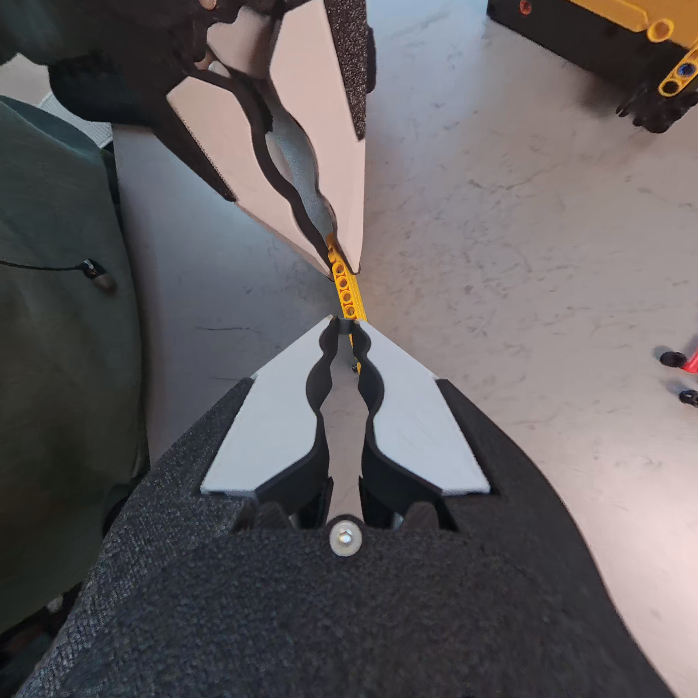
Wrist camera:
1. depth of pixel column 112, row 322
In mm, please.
208 mm
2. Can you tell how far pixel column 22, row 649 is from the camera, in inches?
39.5 in
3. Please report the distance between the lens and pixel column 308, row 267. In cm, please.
19.1 cm
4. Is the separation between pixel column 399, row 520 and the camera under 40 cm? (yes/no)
Yes
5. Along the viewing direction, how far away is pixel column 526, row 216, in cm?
15.2 cm
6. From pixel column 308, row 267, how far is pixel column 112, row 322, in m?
0.146 m
